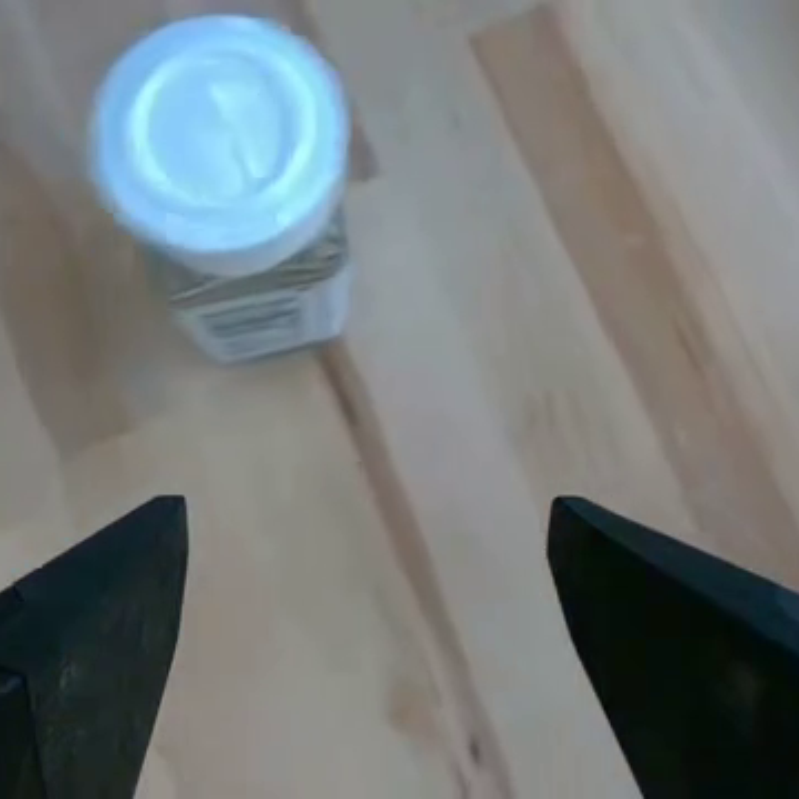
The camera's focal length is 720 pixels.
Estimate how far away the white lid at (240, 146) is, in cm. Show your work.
Physical span: about 4.5 cm
Edges: (92, 146), (347, 146)
Span in pixels = 347 - 92 = 255 px
Distance = focal length * physical span / span in pixels = 720 * 4.5 / 255 = 12.7 cm
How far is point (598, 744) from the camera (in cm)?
21.1
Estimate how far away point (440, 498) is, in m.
0.221
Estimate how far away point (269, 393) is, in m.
0.227
